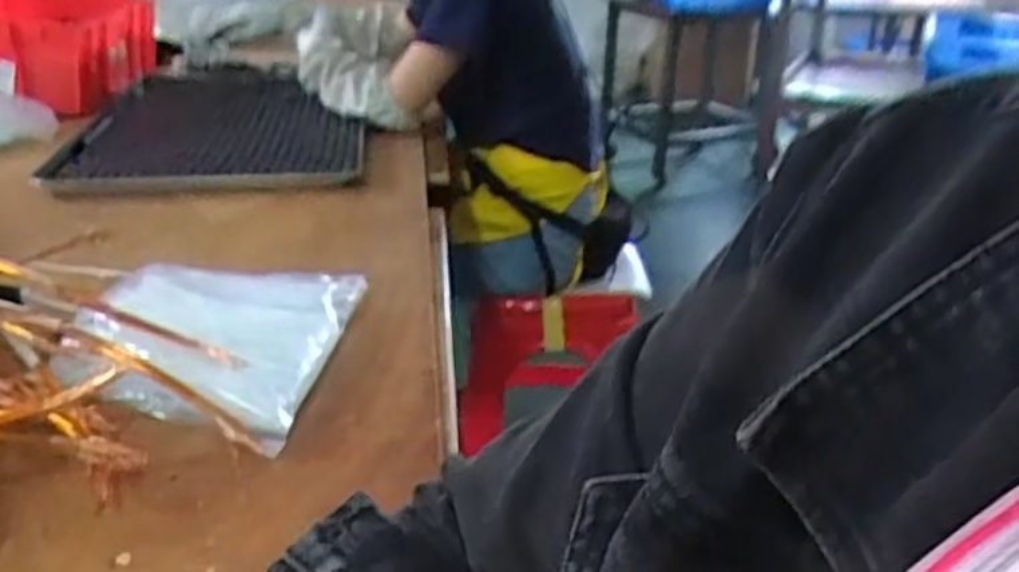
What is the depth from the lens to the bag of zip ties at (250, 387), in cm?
70.6
